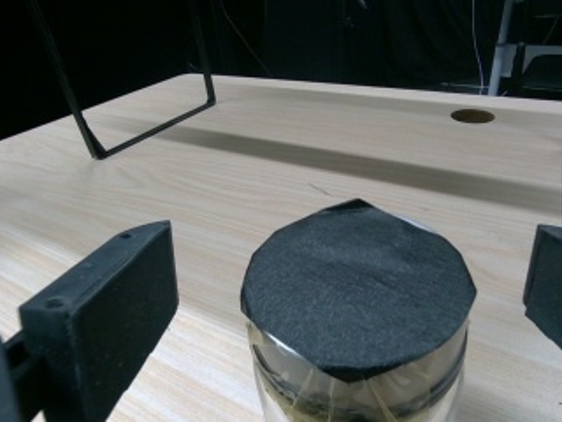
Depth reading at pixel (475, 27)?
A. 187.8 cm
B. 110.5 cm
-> A. 187.8 cm
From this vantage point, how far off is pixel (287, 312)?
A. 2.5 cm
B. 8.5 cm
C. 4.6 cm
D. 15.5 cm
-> B. 8.5 cm
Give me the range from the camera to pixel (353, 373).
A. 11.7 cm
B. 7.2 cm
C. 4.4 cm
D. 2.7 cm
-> B. 7.2 cm
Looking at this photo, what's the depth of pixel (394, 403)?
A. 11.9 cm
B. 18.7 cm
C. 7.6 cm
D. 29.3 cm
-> C. 7.6 cm
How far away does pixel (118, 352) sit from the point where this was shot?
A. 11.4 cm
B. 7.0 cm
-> B. 7.0 cm
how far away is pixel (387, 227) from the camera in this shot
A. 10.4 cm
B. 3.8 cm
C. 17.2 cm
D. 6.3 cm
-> A. 10.4 cm
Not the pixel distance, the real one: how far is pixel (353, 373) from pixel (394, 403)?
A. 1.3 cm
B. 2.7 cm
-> A. 1.3 cm
